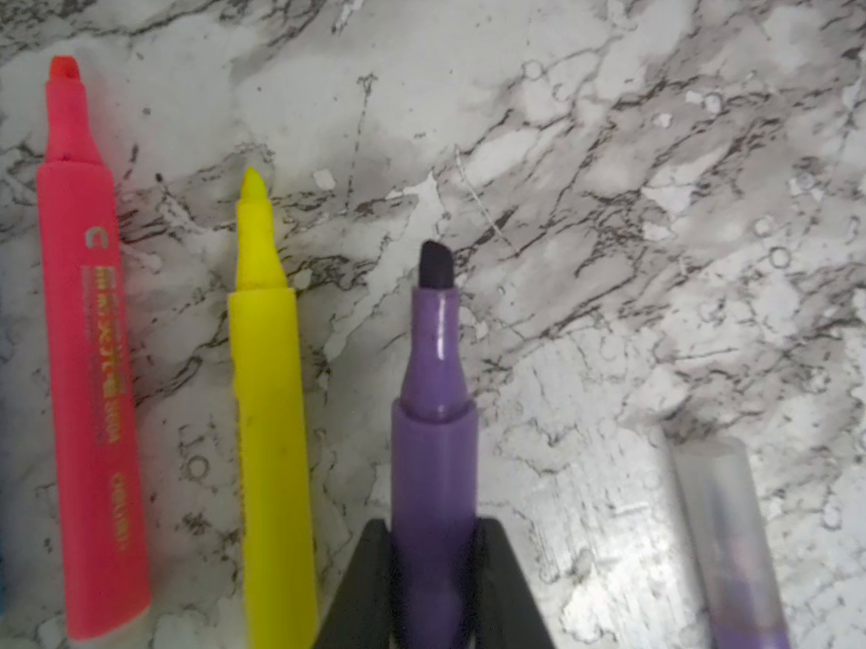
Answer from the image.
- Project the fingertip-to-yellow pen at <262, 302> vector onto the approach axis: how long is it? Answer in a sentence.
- I'd say 3.4 cm.
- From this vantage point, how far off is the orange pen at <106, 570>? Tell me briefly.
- Close to 10.8 cm.
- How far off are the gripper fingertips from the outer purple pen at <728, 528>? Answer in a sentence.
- It measures 7.7 cm.
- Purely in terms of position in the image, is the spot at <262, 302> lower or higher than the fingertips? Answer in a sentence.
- The spot at <262, 302> is higher in the image.
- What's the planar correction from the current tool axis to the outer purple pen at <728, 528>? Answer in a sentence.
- You'd move 7.1 cm right and 2.2 cm down.
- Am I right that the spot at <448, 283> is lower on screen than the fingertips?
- No.
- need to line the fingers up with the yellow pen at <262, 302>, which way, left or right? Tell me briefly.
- Left, that's it.
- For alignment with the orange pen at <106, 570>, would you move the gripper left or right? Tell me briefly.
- Hmm, left.
